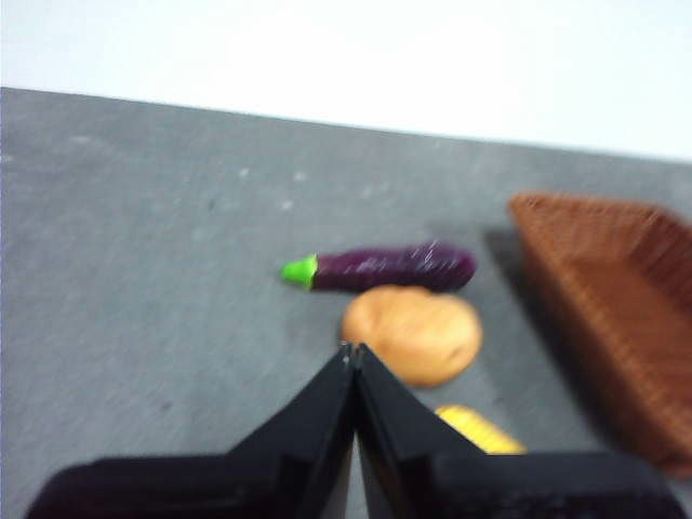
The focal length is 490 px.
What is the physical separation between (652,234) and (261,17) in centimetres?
53.7

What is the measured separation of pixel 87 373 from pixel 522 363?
12.01 inches

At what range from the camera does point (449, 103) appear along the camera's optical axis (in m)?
0.754

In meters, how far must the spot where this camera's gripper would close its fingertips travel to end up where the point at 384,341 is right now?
0.183

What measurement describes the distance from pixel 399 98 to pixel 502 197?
22.7cm

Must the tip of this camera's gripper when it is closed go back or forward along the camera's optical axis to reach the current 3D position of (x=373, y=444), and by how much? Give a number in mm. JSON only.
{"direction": "back", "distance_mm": 40}

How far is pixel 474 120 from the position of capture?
0.777 meters

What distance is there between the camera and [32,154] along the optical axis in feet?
1.704

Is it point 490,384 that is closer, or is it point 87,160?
point 490,384

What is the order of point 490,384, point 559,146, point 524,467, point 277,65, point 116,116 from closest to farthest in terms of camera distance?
1. point 524,467
2. point 490,384
3. point 116,116
4. point 277,65
5. point 559,146

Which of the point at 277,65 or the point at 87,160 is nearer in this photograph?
the point at 87,160

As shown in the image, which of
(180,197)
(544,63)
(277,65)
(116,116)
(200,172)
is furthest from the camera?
(544,63)

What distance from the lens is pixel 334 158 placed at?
2.116 feet

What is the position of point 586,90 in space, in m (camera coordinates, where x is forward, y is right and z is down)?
(0.774, 0.364, -0.267)

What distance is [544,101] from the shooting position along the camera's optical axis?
775 millimetres

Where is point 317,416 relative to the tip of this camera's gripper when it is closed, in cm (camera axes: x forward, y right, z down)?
(-4.3, -0.7, 0.2)

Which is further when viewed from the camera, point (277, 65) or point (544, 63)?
point (544, 63)

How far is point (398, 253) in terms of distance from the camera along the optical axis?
41.5 centimetres

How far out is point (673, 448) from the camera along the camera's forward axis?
0.279 meters

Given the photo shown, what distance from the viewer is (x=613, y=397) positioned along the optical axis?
33.7 cm

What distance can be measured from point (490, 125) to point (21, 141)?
2.093 feet

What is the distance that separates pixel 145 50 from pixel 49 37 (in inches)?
4.54

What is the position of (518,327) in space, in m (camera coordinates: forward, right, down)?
(0.418, 0.140, 0.057)

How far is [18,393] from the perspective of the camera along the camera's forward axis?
28.5 cm

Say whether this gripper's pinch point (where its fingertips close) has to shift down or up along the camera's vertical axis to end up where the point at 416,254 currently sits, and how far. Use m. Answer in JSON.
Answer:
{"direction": "up", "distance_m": 0.032}

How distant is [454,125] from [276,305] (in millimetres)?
512

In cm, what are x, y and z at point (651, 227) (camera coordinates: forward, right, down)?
(51.1, 30.7, -3.4)
